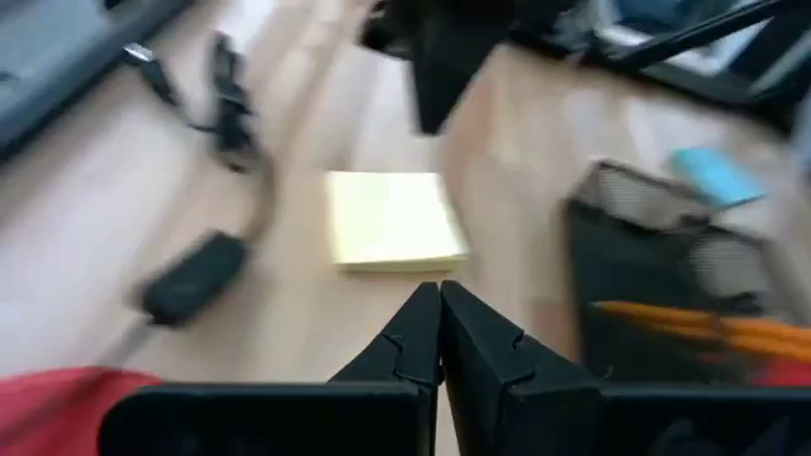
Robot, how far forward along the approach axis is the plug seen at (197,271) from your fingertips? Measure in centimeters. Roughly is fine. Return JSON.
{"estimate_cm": 8}
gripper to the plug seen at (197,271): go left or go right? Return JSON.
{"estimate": "left"}
